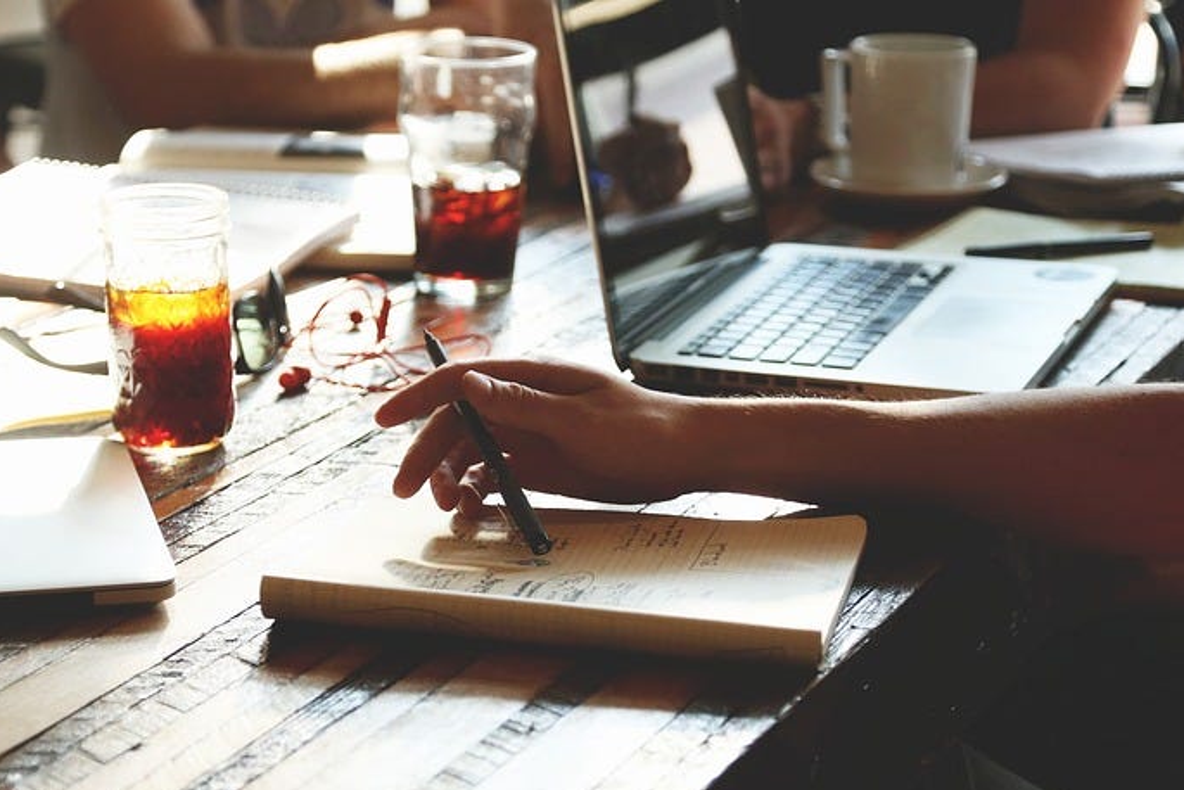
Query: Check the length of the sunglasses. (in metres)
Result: 0.14
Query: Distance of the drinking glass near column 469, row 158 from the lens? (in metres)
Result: 1.50
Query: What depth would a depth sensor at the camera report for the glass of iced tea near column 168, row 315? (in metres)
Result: 1.20
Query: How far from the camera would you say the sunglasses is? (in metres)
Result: 1.31
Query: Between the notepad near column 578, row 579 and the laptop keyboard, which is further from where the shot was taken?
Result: laptop keyboard
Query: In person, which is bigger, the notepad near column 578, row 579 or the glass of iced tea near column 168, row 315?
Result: notepad
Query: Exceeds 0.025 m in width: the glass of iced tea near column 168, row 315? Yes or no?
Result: yes
